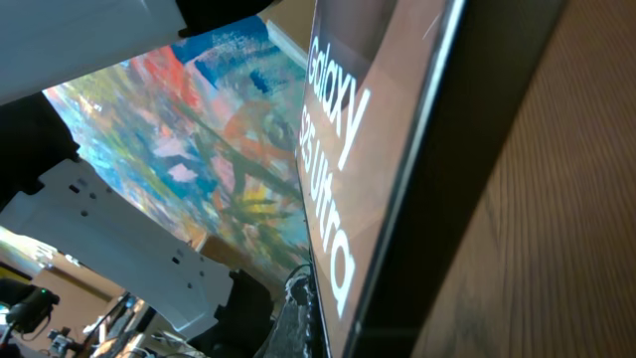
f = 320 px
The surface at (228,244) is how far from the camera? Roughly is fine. The surface at (228,244) sits about 62 in away.
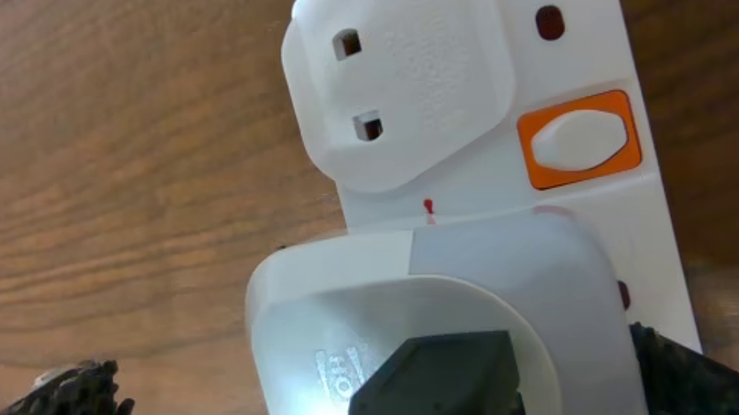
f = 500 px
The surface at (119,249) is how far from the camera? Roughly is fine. The surface at (119,249) sits about 7 in away.
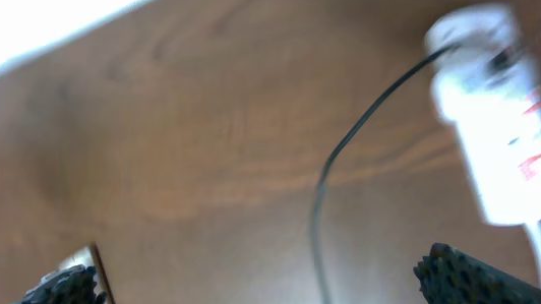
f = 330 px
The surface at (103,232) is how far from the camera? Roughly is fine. The surface at (103,232) sits about 19 in away.
